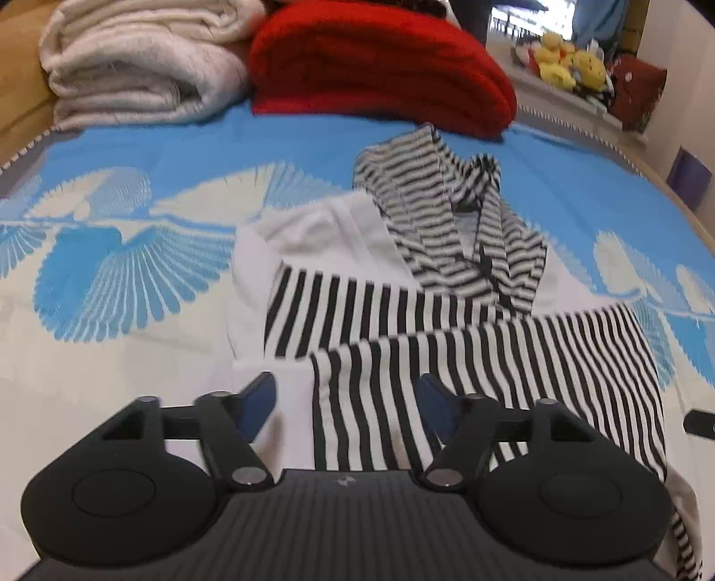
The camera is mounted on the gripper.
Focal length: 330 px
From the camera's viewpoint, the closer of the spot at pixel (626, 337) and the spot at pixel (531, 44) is the spot at pixel (626, 337).
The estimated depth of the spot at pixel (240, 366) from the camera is 225 mm.
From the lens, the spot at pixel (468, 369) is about 247 mm away.
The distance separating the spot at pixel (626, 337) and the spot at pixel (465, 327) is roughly 221 mm.
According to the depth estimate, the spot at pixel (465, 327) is 271 mm from the camera.
